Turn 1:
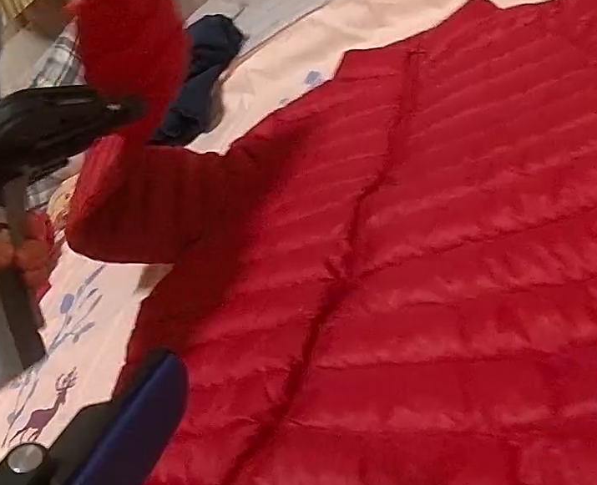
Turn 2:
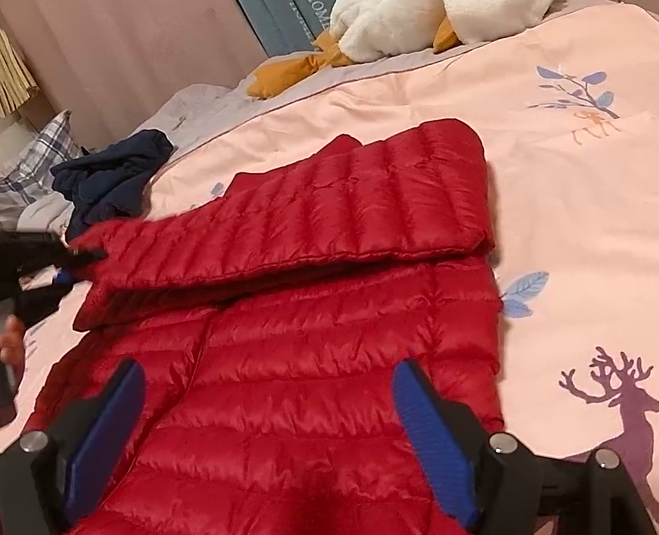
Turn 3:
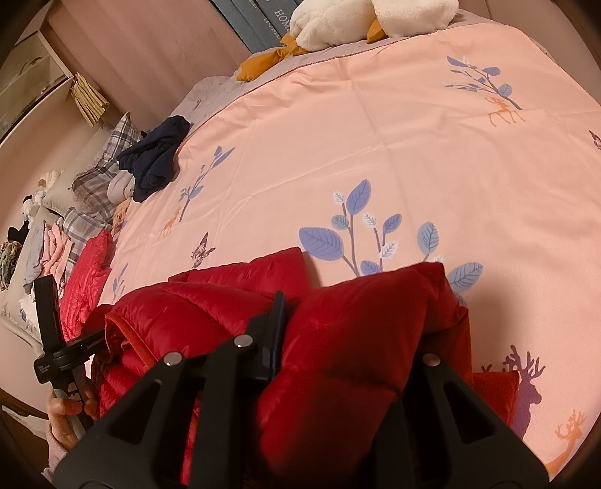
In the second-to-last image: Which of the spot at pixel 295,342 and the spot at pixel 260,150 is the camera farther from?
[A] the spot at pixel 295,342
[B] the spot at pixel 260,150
B

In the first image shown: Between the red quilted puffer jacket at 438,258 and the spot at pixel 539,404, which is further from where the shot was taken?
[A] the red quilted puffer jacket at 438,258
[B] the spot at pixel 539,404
A

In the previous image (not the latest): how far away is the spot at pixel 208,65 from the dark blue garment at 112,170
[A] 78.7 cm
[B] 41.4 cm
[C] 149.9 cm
A

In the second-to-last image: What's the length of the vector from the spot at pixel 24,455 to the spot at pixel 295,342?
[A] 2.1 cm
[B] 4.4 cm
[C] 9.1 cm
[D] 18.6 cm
D

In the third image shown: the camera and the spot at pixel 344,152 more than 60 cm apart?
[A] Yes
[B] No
B

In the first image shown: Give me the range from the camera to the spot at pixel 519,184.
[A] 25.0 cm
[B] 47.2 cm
A

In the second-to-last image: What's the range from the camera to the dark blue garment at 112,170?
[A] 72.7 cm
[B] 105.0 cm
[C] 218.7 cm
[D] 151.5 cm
A

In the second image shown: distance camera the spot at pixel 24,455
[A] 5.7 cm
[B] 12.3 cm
A

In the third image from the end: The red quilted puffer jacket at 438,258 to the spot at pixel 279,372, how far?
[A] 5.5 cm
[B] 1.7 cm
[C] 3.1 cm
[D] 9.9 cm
D

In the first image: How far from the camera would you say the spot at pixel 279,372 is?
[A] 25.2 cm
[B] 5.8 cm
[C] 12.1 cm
A

